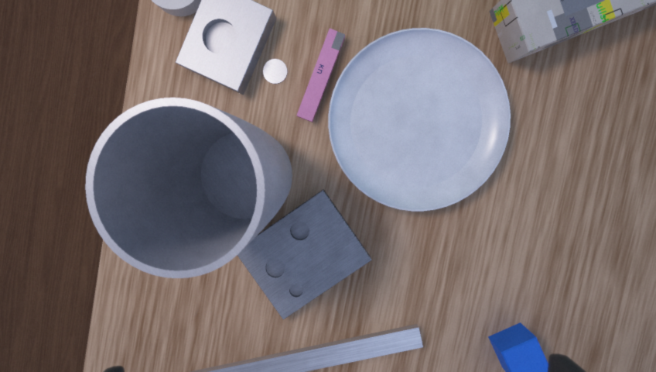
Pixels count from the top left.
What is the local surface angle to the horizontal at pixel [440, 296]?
~0 degrees.

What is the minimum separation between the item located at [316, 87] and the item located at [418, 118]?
~1 cm.

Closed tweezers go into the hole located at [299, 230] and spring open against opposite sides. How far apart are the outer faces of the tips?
~2 cm.

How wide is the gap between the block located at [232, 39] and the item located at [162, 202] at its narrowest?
~3 cm.

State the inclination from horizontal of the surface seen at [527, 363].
~0 degrees.

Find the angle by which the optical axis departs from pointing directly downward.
~4 degrees.

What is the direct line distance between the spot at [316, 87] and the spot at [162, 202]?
~17 cm.

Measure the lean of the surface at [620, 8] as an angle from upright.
~90 degrees.

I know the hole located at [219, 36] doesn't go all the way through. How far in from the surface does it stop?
~1 cm.

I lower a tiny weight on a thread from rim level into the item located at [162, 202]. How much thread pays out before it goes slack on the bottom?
~17 cm.

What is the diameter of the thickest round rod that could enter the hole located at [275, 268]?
~2 cm.

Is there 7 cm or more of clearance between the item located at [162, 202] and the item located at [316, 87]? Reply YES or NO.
NO.

